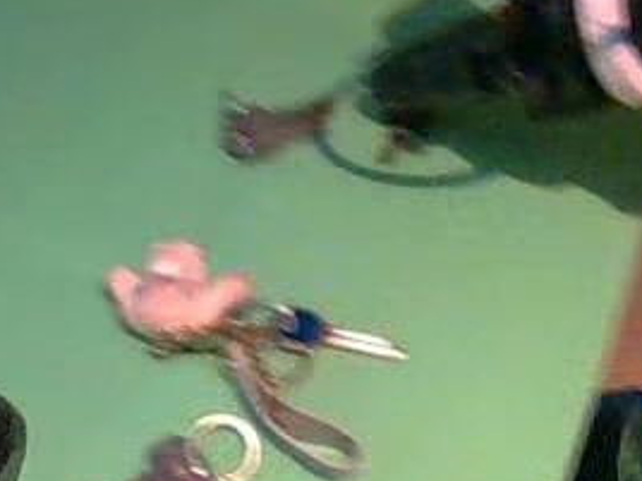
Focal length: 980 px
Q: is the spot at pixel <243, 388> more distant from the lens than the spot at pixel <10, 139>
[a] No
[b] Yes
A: a
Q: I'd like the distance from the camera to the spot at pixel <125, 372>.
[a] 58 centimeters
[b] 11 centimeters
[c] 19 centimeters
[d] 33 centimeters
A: d
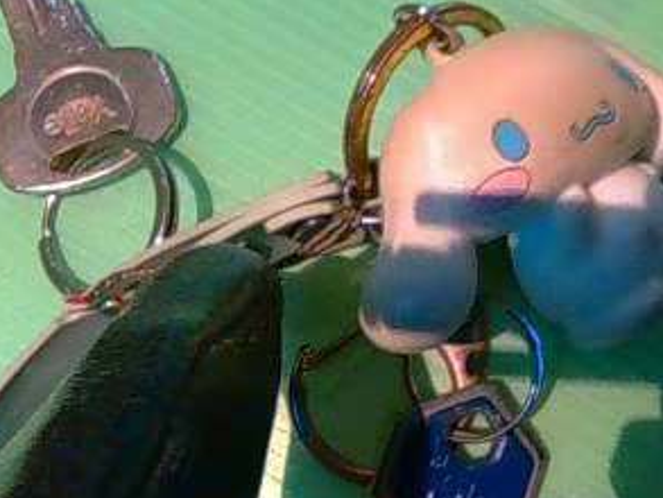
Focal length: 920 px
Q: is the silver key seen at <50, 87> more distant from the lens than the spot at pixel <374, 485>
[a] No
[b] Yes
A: b
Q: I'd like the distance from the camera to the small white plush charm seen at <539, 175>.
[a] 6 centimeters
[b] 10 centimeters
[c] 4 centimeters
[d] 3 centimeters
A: b
